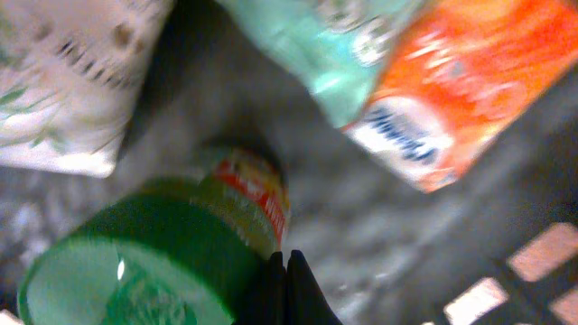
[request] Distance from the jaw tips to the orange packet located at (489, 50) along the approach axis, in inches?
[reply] 1.2 in
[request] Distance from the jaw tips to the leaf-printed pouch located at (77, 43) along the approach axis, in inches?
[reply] 1.3 in
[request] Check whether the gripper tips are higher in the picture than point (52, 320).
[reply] Yes
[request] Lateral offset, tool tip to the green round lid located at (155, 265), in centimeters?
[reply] Left: 3.0 cm
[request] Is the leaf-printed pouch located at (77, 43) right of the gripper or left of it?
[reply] Left
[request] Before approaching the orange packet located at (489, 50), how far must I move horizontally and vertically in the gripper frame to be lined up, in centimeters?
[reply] Right: 6.6 cm / up: 6.3 cm
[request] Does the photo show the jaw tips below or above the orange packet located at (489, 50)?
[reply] Below
